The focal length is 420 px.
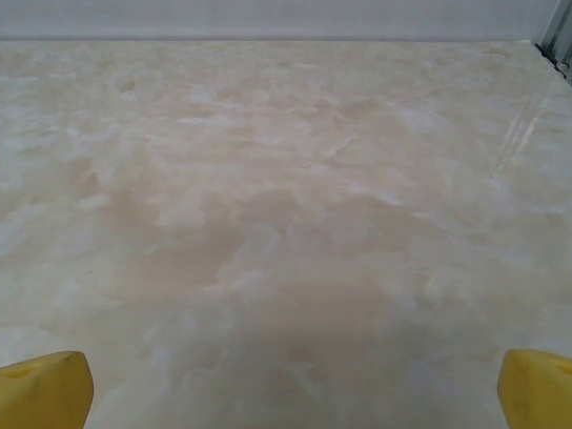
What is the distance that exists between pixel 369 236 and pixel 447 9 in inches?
12.19

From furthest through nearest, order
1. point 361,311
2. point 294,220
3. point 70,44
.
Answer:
point 70,44, point 294,220, point 361,311

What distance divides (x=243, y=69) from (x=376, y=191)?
17.5 cm

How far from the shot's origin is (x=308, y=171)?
26.5 cm

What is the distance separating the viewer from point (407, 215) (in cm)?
24.0

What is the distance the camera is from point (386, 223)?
0.235m

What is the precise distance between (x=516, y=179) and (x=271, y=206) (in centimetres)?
16.0

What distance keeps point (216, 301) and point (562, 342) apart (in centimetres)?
16.2

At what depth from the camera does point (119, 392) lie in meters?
0.170

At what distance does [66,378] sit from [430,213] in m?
0.205

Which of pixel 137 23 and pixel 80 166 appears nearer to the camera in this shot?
pixel 80 166

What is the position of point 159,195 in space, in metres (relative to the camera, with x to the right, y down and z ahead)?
(-0.076, -0.012, 0.249)

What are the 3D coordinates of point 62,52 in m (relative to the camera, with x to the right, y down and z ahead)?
(-0.201, -0.146, 0.373)

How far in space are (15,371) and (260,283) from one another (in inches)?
5.21

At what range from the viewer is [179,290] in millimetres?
204

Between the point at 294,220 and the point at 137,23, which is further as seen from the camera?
the point at 137,23

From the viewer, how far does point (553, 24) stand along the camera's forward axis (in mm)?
420

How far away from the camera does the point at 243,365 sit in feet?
0.585

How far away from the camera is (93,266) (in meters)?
0.213

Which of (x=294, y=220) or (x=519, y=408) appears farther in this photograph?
(x=294, y=220)

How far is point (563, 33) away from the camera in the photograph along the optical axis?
16.42 inches

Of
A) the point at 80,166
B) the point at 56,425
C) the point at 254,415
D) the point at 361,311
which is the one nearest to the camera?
the point at 56,425

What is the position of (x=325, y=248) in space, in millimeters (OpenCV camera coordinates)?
(21, 18, 223)
